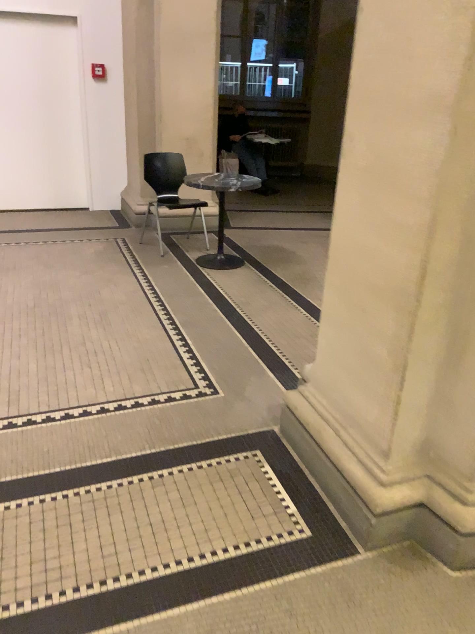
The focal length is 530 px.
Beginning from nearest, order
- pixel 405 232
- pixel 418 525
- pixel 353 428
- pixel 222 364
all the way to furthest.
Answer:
pixel 405 232 < pixel 418 525 < pixel 353 428 < pixel 222 364

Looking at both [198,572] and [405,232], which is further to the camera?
[198,572]

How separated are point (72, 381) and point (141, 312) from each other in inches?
36.9

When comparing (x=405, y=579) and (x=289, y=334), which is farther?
(x=289, y=334)

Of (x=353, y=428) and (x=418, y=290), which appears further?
(x=353, y=428)

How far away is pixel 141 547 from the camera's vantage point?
1.75 metres

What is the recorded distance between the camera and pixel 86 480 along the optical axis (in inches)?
80.0

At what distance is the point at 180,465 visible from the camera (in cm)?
213

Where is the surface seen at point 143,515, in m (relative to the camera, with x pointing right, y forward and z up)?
(-0.33, 1.88, -0.73)

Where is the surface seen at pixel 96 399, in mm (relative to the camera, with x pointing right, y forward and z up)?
(-679, 2551, -430)

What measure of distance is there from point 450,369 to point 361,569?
2.36ft

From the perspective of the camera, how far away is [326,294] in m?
2.03

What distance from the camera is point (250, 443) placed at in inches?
89.7

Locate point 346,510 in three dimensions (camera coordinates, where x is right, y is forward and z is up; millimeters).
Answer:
(391, 1873, -712)

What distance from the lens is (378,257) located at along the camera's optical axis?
1.71 m

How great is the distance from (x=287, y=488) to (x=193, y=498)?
0.36 meters

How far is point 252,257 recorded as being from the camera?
475cm

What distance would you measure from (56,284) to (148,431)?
6.53ft

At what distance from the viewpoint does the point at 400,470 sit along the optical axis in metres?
1.77

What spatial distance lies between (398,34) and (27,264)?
140 inches

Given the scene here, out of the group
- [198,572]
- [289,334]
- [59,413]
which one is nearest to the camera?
[198,572]

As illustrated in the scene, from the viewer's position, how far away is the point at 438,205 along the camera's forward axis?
4.86 ft

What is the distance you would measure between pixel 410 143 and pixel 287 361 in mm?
1684
